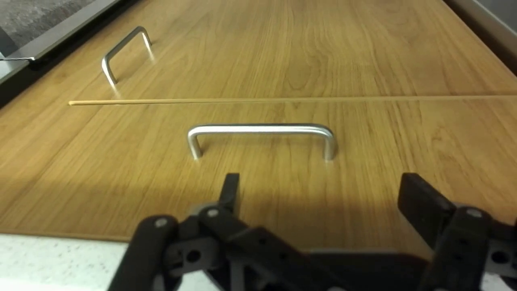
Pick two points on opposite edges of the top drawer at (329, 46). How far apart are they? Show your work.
Physical span ≈ 53.5 cm
Edges: (76, 50), (484, 45)
Span in the image = √((484 − 76)² + (50 − 45)²) = 408 px
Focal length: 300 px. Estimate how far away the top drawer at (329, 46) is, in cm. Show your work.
Distance from the camera = focal length × physical span ÷ span in the image = 300 × 53.5 ÷ 408 = 39.3 cm
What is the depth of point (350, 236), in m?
0.176
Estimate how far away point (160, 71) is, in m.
0.364
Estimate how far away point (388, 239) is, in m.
0.171
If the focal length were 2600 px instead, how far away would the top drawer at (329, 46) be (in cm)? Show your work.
Distance from the camera = focal length × physical span ÷ span in the image = 2600 × 53.5 ÷ 408 = 340.9 cm
